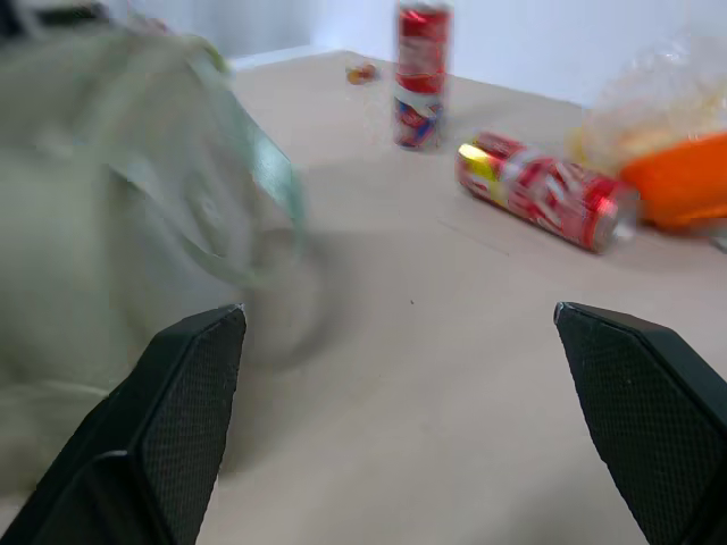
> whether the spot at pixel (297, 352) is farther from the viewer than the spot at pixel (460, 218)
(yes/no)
no
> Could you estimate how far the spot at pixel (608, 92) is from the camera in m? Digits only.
0.311
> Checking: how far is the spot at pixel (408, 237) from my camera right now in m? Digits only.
0.370
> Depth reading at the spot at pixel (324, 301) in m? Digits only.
0.309
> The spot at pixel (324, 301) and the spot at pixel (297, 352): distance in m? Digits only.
0.049
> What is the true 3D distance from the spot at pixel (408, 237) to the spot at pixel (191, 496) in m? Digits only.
0.315
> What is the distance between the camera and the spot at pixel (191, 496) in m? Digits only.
0.069
